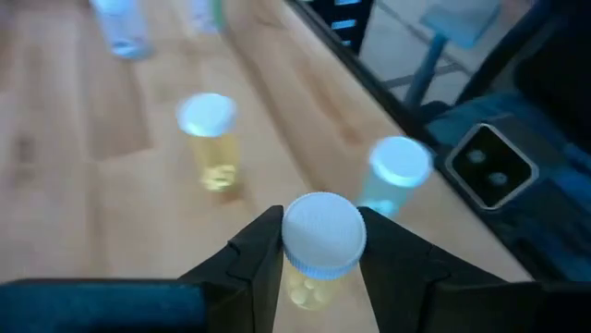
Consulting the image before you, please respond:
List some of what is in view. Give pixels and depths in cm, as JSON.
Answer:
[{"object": "yellow medicine bottle", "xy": [318, 242], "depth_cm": 8.8}]

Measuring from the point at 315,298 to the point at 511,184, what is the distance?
128 millimetres

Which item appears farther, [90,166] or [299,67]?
[299,67]

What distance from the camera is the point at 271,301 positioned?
8.1 centimetres

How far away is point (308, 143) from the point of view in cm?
22.7

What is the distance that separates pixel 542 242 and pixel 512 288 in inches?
7.15

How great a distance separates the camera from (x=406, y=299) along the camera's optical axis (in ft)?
0.226

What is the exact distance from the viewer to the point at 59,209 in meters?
0.179

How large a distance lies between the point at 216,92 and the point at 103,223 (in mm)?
133

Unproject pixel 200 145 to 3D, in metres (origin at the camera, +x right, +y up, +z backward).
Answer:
(-0.052, 0.012, -0.160)

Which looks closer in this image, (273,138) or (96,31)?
(273,138)

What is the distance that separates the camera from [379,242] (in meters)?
0.083

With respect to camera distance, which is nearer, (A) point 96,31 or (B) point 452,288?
(B) point 452,288

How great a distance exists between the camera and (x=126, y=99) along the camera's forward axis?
24.0 centimetres

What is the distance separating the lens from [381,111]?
0.839 ft

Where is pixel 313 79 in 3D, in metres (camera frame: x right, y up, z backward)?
(0.015, 0.083, -0.276)

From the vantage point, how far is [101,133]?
0.217m

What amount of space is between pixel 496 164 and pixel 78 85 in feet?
1.031
